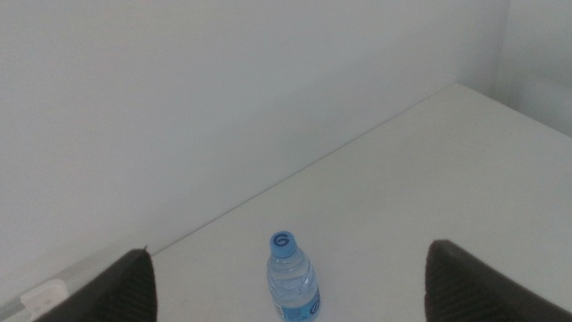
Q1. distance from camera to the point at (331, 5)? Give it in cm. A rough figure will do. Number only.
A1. 67

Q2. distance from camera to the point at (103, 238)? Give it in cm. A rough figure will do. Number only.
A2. 68

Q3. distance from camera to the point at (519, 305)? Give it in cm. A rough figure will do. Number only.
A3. 8

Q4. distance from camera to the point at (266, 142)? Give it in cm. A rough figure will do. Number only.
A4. 76

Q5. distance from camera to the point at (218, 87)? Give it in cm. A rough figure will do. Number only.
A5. 64

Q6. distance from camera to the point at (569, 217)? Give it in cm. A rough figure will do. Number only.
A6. 68

